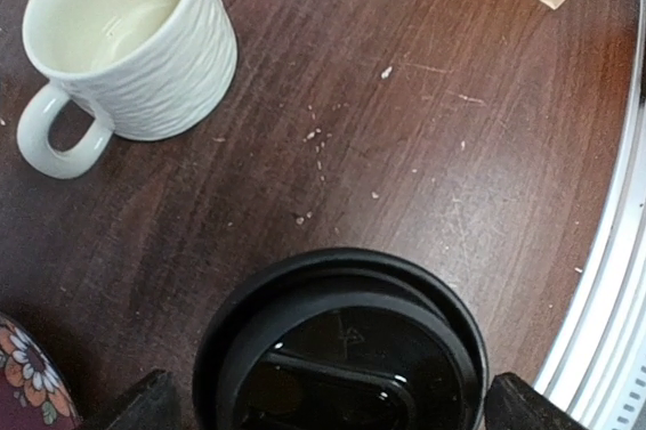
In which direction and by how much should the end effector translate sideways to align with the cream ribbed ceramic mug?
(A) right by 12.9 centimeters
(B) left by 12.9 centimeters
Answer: B
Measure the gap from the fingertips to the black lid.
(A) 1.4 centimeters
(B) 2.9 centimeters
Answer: A
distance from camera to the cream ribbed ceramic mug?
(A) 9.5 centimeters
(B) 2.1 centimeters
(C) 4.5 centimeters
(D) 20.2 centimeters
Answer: D
